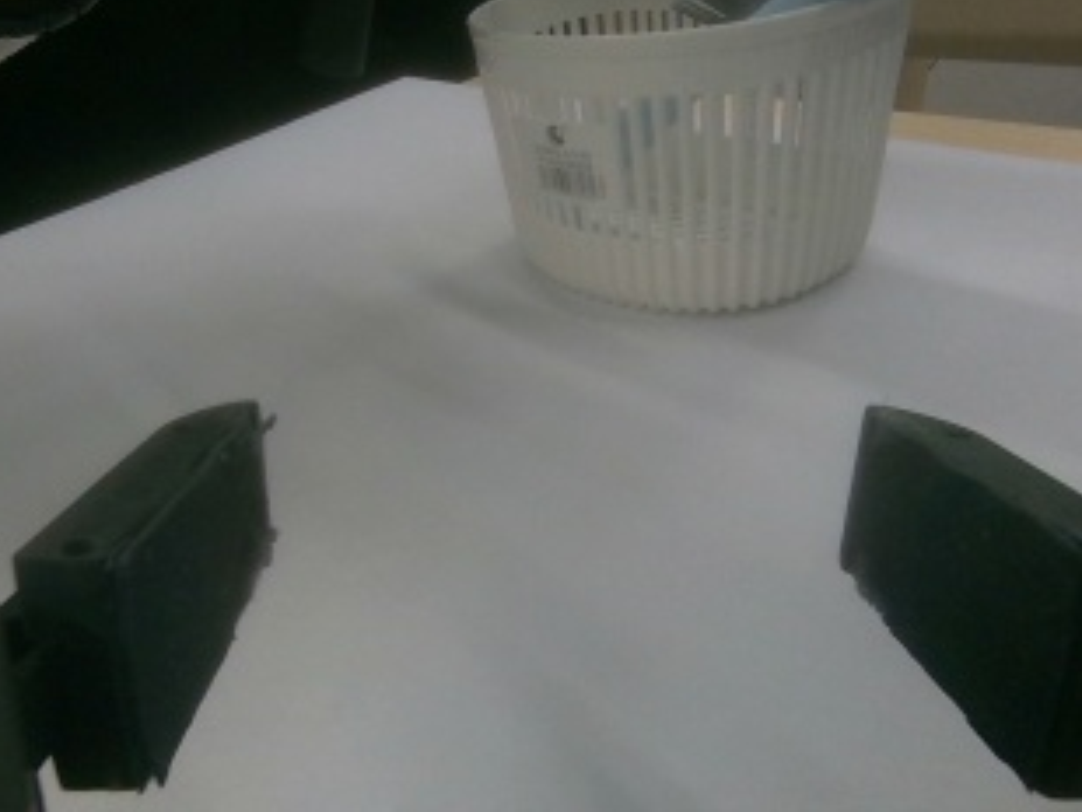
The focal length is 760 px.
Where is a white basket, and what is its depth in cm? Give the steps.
Position in the image: (691, 138)
Edge pixels: (498, 141), (884, 141)
Size in pixels = 884 - 498 = 386 px
Physical size: about 13.7 cm
Distance = focal length * physical size / size in pixels = 760 * 13.7 / 386 = 27.0 cm
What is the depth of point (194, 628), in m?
0.075
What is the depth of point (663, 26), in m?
0.338
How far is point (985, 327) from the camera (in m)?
0.255
